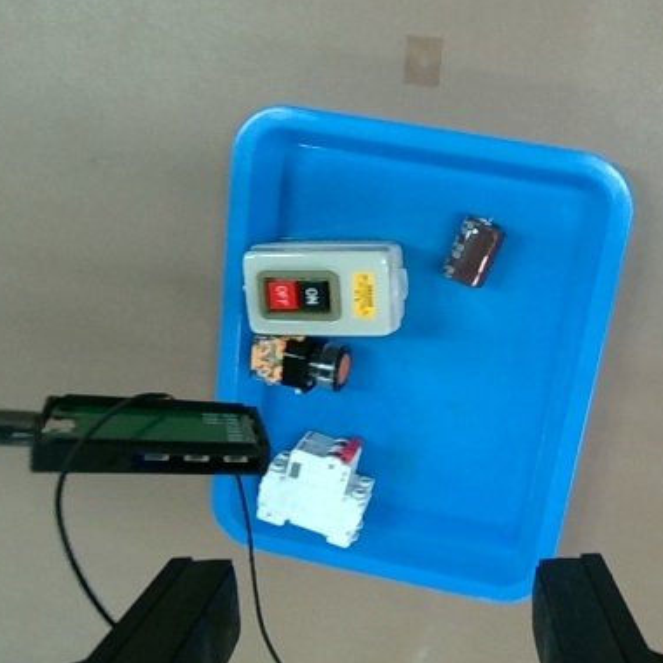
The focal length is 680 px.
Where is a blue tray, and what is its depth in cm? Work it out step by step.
Location: (464, 403)
Opposite edges: (367, 573), (441, 130)
Apparent size = sqrt((441 - 367)^2 + (573 - 130)^2) = 449 px
Real size ≈ 32.9 cm
Depth = focal length * real size / apparent size = 680 * 32.9 / 449 = 49.8 cm
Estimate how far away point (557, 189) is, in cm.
44.8
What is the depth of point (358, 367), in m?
0.505
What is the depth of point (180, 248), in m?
0.500
